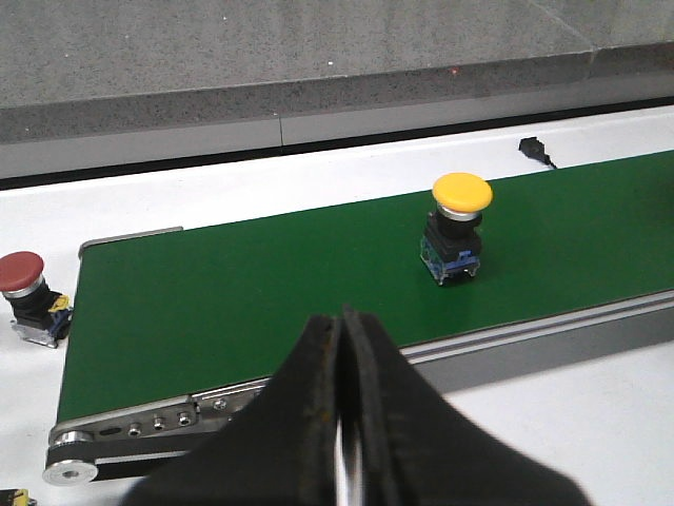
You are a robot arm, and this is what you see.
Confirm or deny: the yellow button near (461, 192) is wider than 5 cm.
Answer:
No
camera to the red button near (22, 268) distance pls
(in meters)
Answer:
The depth is 0.379 m.
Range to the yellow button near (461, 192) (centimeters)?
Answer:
It's roughly 32.9 cm from the lens.
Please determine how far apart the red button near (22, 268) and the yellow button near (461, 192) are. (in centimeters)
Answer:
I'd say 31.7 cm.
